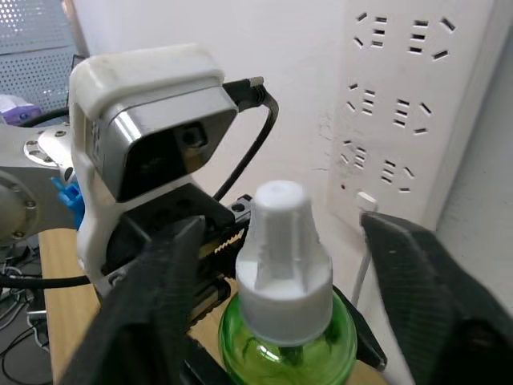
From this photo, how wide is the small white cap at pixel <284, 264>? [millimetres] 27 millimetres
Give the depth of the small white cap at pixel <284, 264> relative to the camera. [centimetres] 8.4 centimetres
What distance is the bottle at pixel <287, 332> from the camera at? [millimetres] 91 millimetres
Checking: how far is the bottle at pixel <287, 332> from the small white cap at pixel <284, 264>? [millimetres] 22 millimetres
